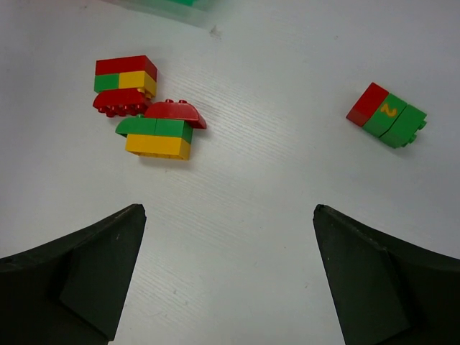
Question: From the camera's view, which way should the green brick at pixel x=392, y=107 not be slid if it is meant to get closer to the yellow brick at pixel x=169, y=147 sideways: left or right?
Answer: Right.

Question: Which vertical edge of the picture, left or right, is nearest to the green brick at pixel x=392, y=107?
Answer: Right.

